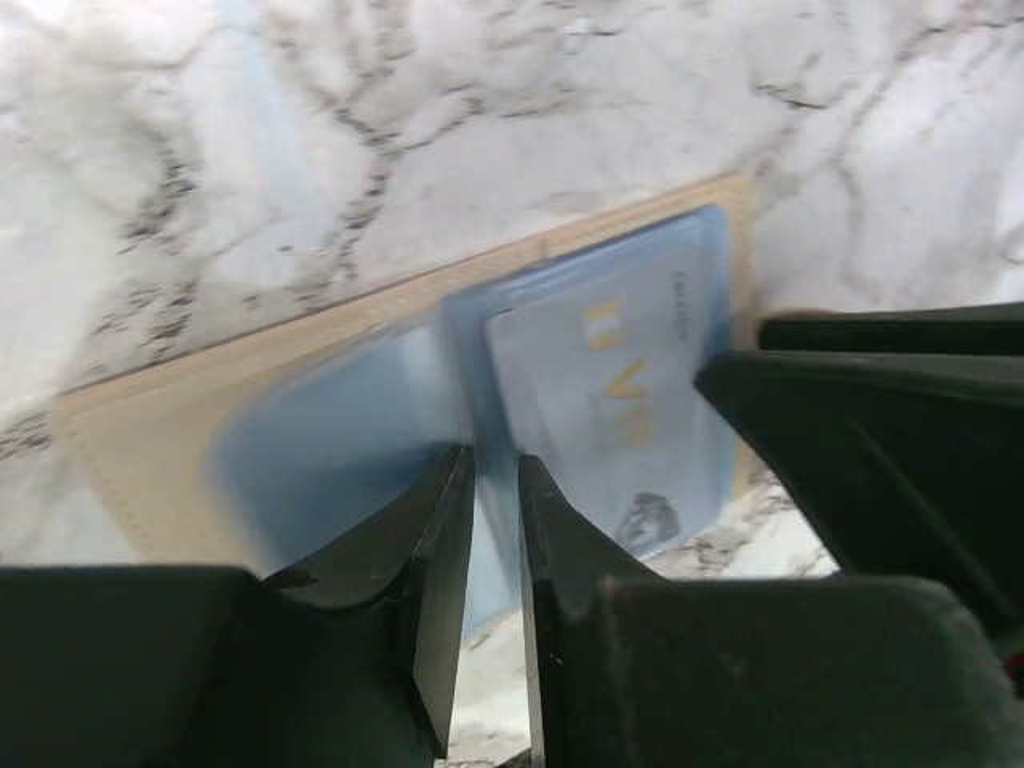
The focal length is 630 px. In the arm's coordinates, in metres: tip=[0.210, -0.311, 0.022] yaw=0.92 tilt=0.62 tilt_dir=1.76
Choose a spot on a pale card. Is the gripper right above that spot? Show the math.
Pale card: pixel (616, 400)
Where the gripper would land: (481, 461)
Offset right in the picture ~ 0.035 m
Offset up in the picture ~ 0.012 m
Picture right, in the arm's axes = (cos(yaw), sin(yaw)) = (cos(0.92), sin(0.92)) = (0.606, 0.796)
Picture up, in the arm's axes = (-sin(yaw), cos(yaw)) = (-0.796, 0.606)
Move = offset right * picture right + offset up * picture up = 0.035 * (0.606, 0.796) + 0.012 * (-0.796, 0.606) = (0.012, 0.035) m
Target = tip + move = (0.210, -0.311) + (0.012, 0.035) = (0.222, -0.276) m
Distance to move = sqrt(0.012**2 + 0.035**2) = 0.037 m
Lined up (within 0.02 m)? 0.037 >= 0.02, so no
